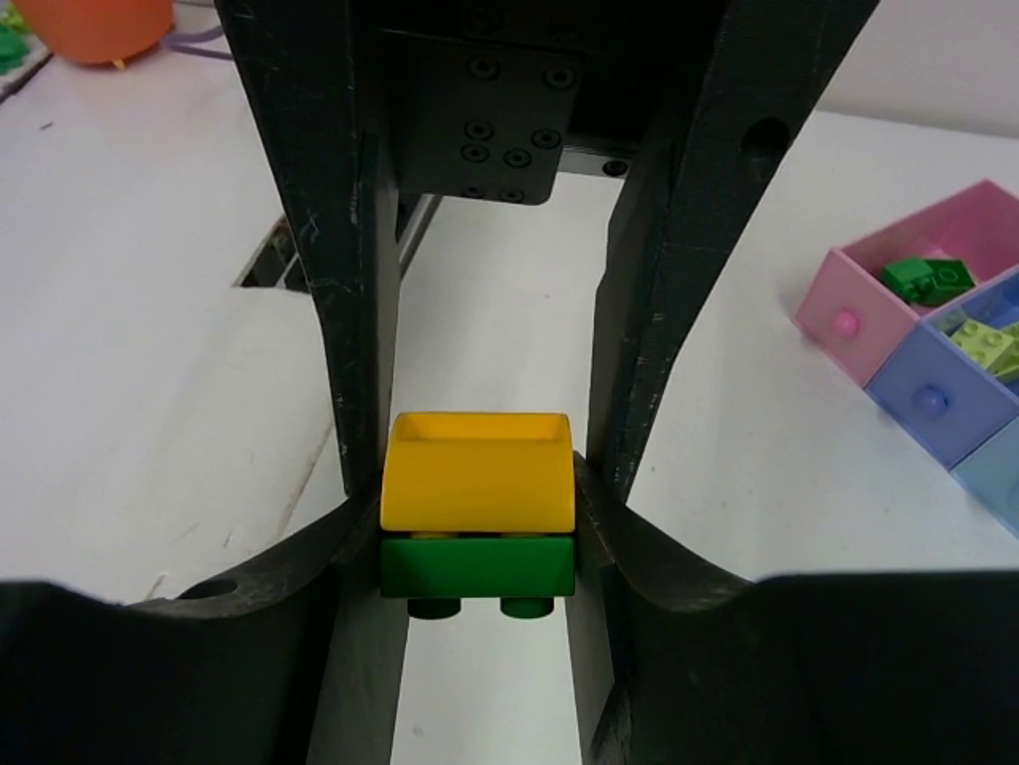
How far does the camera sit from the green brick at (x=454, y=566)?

0.106 m

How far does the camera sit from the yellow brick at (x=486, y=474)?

0.110 m

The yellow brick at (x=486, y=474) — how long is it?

0.033 m

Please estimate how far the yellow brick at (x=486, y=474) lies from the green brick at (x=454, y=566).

0.016 m

